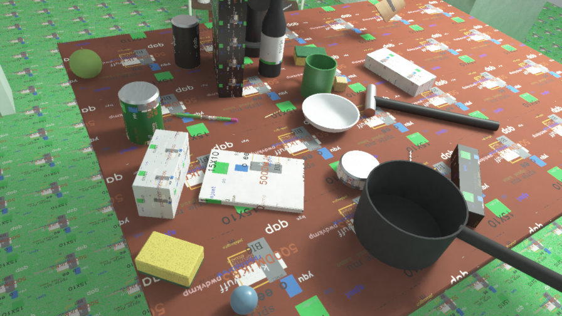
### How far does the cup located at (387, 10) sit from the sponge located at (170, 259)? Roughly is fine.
0.99m

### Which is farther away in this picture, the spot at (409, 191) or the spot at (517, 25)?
the spot at (517, 25)

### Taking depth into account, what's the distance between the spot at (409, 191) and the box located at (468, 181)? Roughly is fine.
0.13m

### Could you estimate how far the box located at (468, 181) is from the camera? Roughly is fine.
0.75m

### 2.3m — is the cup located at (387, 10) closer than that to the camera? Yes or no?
yes

